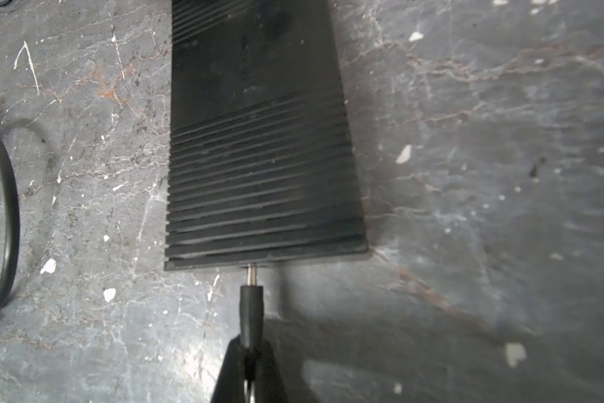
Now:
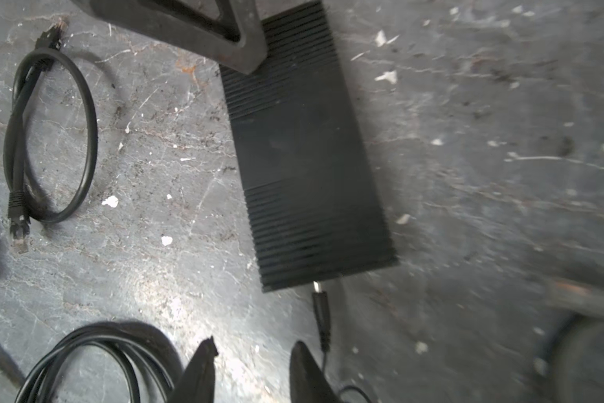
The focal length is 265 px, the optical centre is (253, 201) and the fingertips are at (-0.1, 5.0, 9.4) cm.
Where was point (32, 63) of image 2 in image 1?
out of view
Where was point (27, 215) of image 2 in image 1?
out of view
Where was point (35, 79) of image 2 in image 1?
out of view
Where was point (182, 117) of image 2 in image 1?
[110, 142]
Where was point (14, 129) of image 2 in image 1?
out of view
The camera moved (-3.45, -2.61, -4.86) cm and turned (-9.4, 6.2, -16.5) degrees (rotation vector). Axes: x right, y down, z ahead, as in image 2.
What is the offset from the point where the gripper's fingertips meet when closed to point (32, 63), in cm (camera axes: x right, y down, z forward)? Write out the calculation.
In image 1: out of view, so can't triangulate
Depth by eye ≈ 20.3 cm
Right of the camera ≈ -17.0 cm
Down from the camera ≈ -10.0 cm
From the fingertips = (right, down, depth) - fingertips = (-17.0, -10.0, 20.3) - (-0.1, 5.0, 9.4) = (-16.9, -15.0, 10.9) cm
Between the fingers? no
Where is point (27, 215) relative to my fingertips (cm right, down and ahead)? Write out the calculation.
In image 1: out of view, so can't triangulate
Depth by eye ≈ 19.1 cm
Right of the camera = (x - centre x) · depth / focal length = (27 - 253) · 19.1 / 265 = -16.3 cm
Down from the camera = (y - centre y) · depth / focal length = (215 - 201) · 19.1 / 265 = 1.0 cm
From the fingertips = (right, down, depth) - fingertips = (-16.3, 1.0, 19.1) - (-0.1, 5.0, 9.4) = (-16.2, -4.0, 9.7) cm
Between the fingers? no
